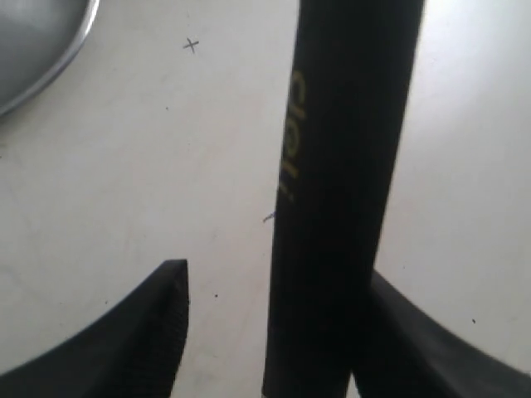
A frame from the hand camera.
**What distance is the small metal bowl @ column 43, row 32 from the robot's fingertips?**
16.8 centimetres

